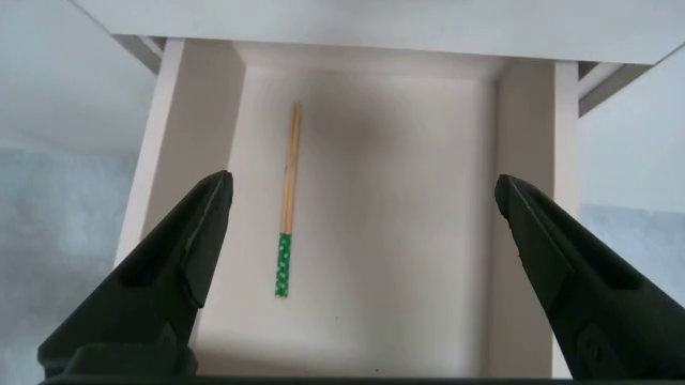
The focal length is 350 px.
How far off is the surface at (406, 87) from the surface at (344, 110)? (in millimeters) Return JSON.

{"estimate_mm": 80}

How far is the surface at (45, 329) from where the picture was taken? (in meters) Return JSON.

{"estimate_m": 0.796}

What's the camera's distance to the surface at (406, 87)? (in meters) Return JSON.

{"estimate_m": 0.423}

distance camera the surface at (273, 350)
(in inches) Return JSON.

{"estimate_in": 15.5}

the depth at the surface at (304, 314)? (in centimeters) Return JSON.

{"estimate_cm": 39.8}

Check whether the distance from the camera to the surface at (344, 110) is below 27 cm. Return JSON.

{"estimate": false}

